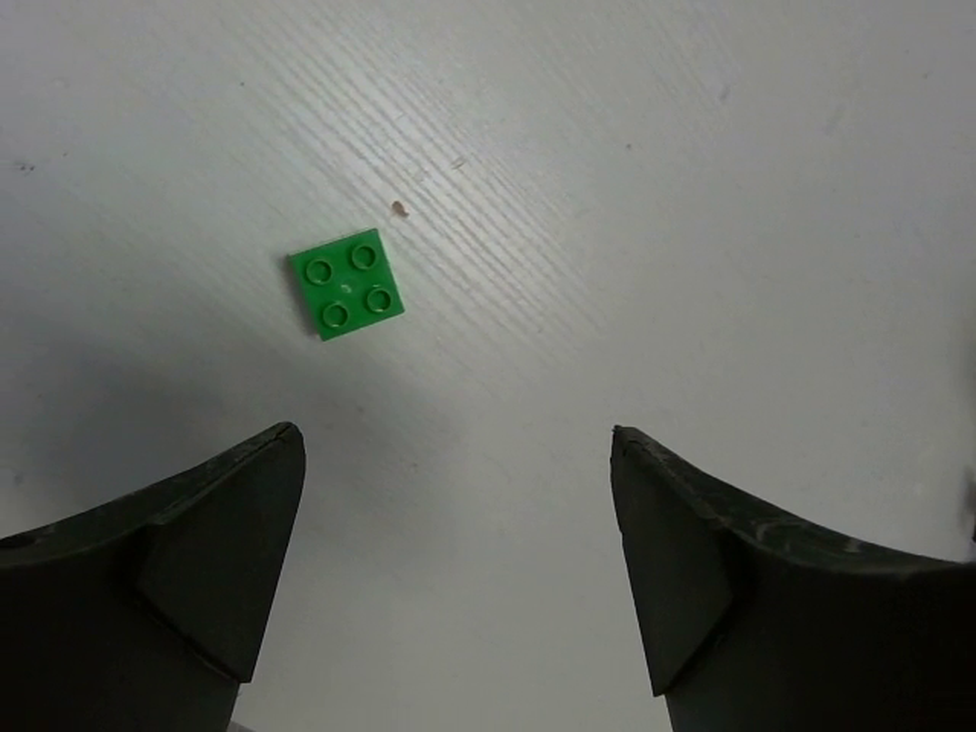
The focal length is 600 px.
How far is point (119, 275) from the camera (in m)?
0.202
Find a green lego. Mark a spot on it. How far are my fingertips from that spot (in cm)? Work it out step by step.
Where the fingertips would meet: at (455, 439), depth ~ 14.9 cm
Green lego: at (346, 281), depth ~ 20.8 cm
Forward = object depth - fingertip depth = 20.8 - 14.9 = 5.9 cm
Right of the fingertips ~ -4.0 cm
Down from the fingertips ~ -4.8 cm
Straight-line distance = sqrt(forward**2 + right**2 + down**2) = sqrt(5.9**2 + (-4.0)**2 + (-4.8)**2) = 8.6 cm
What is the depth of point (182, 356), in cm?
21.4
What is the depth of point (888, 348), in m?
0.326
